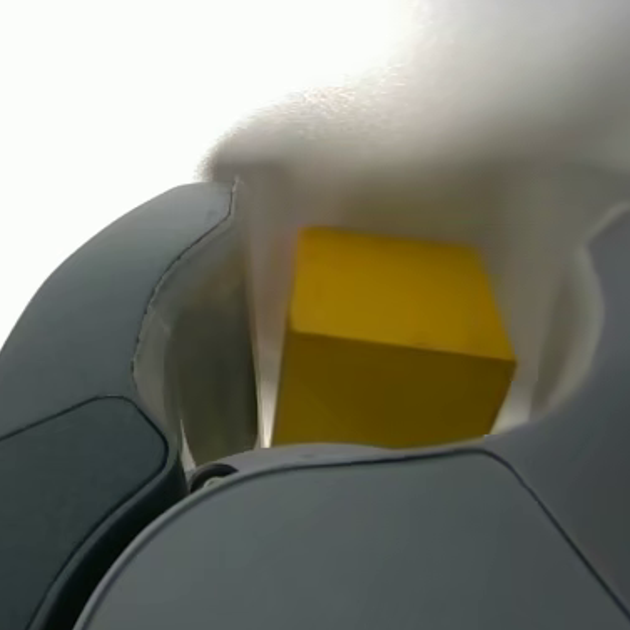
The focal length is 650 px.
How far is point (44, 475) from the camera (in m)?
0.067
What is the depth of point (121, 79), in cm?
13.8
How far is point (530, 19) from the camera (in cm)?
12.1
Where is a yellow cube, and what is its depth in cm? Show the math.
Position in the image: (398, 360)
Endpoints: (287, 334), (514, 362)
Size in the image = √((514 - 287)² + (362 - 334)²) = 229 px
True size ≈ 4.0 cm
Depth = focal length × true size / size in the image = 650 × 4.0 / 229 = 11.4 cm
